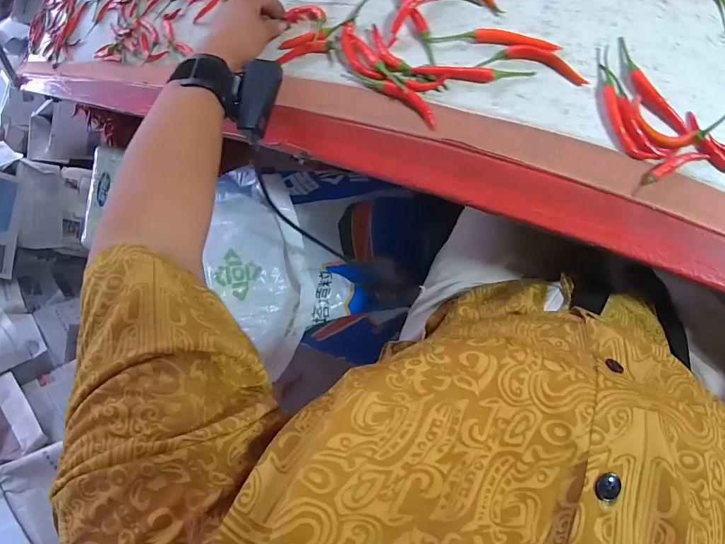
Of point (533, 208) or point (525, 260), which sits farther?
point (525, 260)

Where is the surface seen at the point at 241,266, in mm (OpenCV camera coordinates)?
(-134, -5, 470)

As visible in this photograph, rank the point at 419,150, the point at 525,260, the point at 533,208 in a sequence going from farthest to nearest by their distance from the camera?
the point at 525,260 → the point at 419,150 → the point at 533,208

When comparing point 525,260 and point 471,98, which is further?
point 525,260

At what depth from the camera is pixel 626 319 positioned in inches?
13.19

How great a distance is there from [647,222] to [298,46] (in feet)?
1.22

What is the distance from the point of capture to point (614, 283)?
14.98 inches

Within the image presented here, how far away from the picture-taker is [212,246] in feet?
1.52

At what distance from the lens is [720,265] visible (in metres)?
0.25

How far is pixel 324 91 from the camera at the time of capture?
432 mm

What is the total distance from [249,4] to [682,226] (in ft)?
1.43

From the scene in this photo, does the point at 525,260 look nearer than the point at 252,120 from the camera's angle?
No

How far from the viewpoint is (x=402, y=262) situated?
2.753 ft

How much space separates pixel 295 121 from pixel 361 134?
78 mm

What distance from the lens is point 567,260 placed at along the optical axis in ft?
1.41

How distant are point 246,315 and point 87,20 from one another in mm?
686

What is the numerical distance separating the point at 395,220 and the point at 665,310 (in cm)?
53.6

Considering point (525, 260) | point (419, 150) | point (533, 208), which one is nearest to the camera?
point (533, 208)

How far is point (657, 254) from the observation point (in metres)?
0.28

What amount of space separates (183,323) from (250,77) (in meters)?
0.22

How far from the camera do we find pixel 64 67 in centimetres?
65.7

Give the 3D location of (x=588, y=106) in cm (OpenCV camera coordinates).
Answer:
(18.7, -13.6, 30.7)

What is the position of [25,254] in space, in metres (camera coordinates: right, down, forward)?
(-1.517, -0.044, 1.519)
